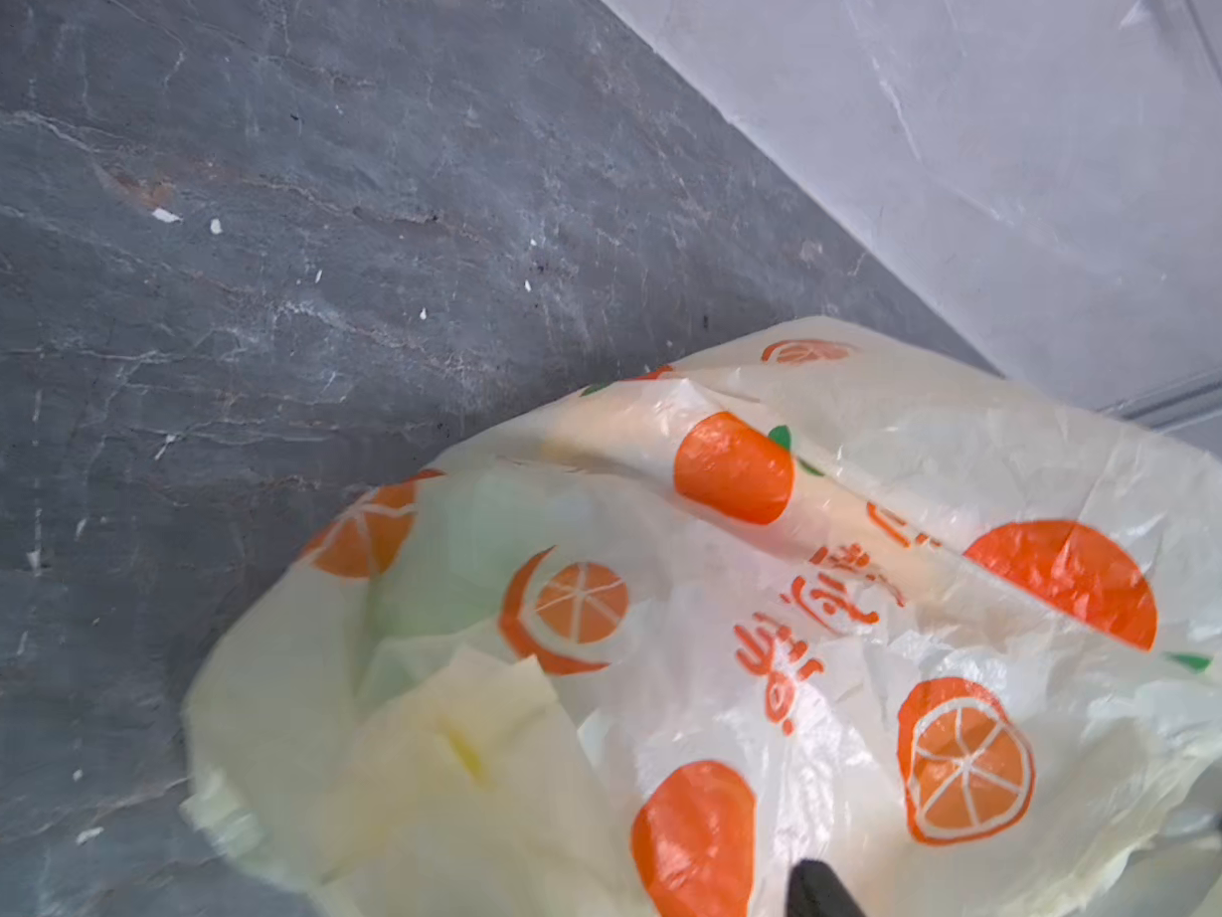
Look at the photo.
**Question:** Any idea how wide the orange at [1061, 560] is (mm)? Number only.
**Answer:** 27

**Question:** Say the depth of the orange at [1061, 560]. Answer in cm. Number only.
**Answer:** 20.7

